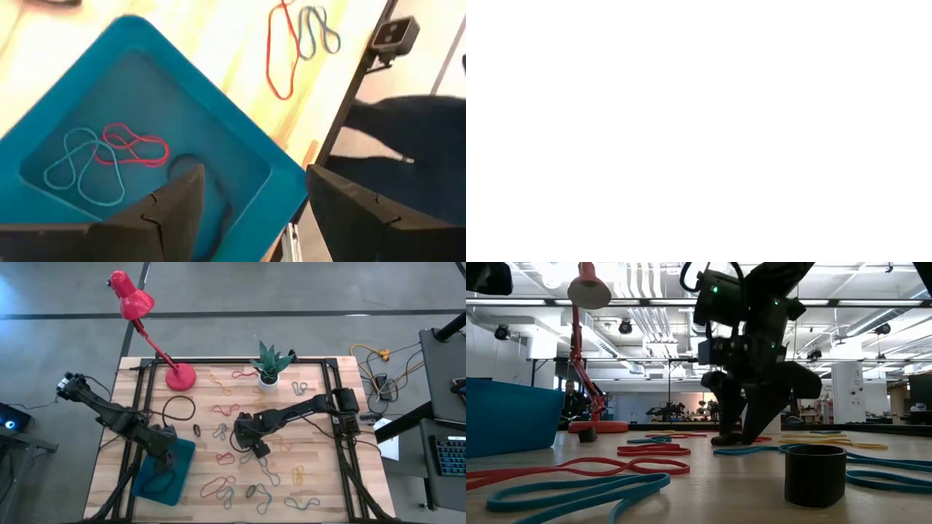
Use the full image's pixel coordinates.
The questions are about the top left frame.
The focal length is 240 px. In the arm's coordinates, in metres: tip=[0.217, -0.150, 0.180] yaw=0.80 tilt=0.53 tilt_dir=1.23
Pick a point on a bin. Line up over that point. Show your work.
Bin: at (219, 95)
Spot straight below the gripper: (170, 131)
Gap right in the image ≈ 0.034 m
Gap up in the image ≈ 0.038 m
Image right, in the arm's axes = (cos(yaw), sin(yaw)) = (cos(0.80), sin(0.80)) = (0.697, 0.717)
Image up, in the arm's axes = (-sin(yaw), cos(yaw)) = (-0.717, 0.697)
Move = gap right * image right + gap up * image up = 0.034 * (0.697, 0.717) + 0.038 * (-0.717, 0.697) = (-0.004, 0.051) m
Target = tip + move = (0.217, -0.150) + (-0.004, 0.051) = (0.213, -0.099) m
Length of the move = sqrt((-0.004)^2 + 0.051^2) = 0.051 m
Already lined up (within 0.02 m)? 0.051 >= 0.02, so no
